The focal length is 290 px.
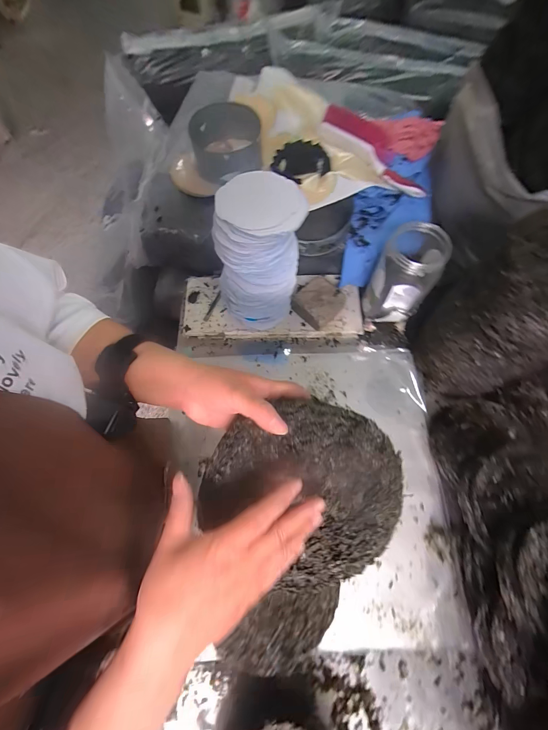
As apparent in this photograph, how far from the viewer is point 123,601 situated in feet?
0.750

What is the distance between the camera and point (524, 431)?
0.611m

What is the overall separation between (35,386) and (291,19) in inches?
58.70

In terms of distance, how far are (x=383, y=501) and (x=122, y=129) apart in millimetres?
1276

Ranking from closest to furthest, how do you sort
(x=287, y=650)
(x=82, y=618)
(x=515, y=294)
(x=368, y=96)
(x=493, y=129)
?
1. (x=82, y=618)
2. (x=287, y=650)
3. (x=515, y=294)
4. (x=493, y=129)
5. (x=368, y=96)

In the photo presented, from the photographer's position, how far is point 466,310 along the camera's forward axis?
493mm

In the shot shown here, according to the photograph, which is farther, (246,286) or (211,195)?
(211,195)

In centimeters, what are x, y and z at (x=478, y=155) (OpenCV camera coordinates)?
(44.4, -45.4, 62.9)

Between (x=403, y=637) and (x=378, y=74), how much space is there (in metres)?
1.444

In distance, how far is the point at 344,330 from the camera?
732 millimetres

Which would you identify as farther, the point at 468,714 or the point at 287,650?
the point at 468,714

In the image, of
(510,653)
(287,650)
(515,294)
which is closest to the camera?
(287,650)

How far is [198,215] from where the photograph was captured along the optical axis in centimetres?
73.6

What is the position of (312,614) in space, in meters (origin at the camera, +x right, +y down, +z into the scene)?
(0.051, 0.332, 0.387)

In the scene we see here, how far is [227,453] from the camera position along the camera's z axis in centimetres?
27.3

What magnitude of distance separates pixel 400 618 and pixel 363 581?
3.13 inches

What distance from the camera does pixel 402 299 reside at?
2.032 feet

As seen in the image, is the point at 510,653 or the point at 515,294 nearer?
the point at 515,294

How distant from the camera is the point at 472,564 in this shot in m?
0.539

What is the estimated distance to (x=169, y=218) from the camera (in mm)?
747

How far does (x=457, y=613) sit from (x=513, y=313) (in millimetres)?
540

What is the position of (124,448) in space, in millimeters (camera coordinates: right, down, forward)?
(-143, 79, 276)

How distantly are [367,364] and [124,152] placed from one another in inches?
43.14
